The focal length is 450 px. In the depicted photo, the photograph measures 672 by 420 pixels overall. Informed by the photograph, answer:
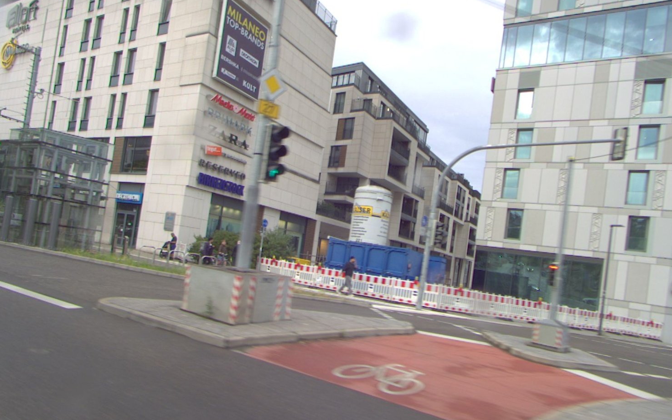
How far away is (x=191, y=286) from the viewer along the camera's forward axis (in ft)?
23.9

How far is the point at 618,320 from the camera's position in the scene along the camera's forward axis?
989 inches

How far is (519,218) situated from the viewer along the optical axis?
1298 inches

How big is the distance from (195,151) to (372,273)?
14678mm

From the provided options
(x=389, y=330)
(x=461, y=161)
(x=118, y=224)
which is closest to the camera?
(x=389, y=330)

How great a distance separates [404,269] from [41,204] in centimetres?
1562

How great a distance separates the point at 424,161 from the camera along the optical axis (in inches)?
2549

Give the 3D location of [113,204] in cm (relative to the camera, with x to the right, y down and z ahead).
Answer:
(-1630, -37, 3307)

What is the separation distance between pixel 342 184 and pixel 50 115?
29.2 meters

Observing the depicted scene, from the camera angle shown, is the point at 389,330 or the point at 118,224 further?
the point at 118,224

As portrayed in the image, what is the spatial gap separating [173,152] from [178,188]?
251 centimetres

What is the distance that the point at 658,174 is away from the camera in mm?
28751

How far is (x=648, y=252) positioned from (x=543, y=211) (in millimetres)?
6695

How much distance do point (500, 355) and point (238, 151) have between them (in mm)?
27237

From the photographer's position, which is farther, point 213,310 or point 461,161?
point 461,161

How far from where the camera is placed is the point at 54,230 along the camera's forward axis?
52.2 feet

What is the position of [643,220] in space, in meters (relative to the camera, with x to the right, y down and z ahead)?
(19.79, 0.69, 28.95)

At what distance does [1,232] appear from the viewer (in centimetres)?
1957

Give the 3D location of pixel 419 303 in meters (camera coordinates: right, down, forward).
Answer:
(3.12, 3.36, 16.62)

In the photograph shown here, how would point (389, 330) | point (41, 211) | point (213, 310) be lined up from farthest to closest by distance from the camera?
1. point (41, 211)
2. point (389, 330)
3. point (213, 310)

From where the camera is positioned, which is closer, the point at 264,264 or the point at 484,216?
the point at 264,264

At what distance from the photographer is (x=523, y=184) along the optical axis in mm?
32868

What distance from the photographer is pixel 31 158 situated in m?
19.3
